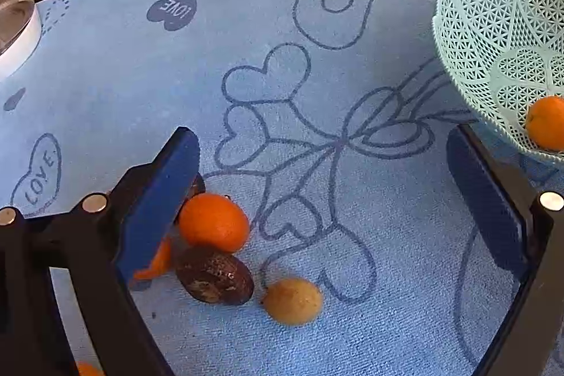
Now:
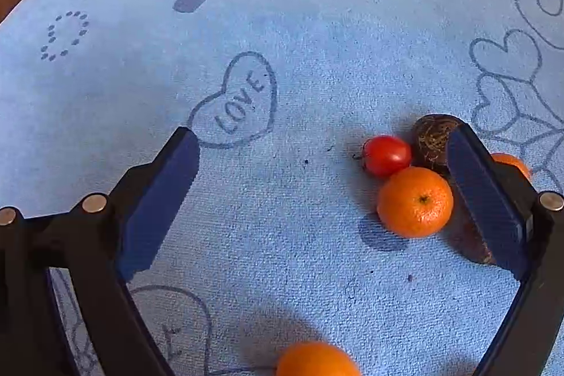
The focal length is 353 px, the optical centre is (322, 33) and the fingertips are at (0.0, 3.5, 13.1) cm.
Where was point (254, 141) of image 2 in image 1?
[47, 208]
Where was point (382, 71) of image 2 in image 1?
[132, 130]
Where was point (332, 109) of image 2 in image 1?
[94, 171]
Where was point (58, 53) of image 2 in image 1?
out of view
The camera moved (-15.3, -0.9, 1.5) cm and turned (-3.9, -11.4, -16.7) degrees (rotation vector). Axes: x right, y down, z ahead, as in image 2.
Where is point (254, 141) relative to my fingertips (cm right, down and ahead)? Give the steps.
Match in image 1: (47, 208)
Lens distortion: too large to triangulate
Depth ≈ 21.2 cm
Right of the camera ≈ -4.3 cm
Down from the camera ≈ 6.8 cm
From the fingertips = (right, down, depth) - fingertips = (-4.3, 6.8, 21.2) - (0.0, 3.5, 13.1) = (-4.3, 3.3, 8.1) cm
Between the fingers? no
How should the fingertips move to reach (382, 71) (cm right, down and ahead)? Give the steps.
Match in image 1: (132, 130)
Lens distortion: too large to triangulate
Depth ≈ 25.9 cm
Right of the camera = (x - centre x) · depth / focal length = (382 - 322) · 25.9 / 353 = 4.4 cm
Down from the camera = (y - centre y) · depth / focal length = (71 - 33) · 25.9 / 353 = 2.8 cm
From the fingertips = (right, down, depth) - fingertips = (4.4, 2.8, 25.9) - (0.0, 3.5, 13.1) = (4.4, -0.7, 12.8) cm
Between the fingers? no
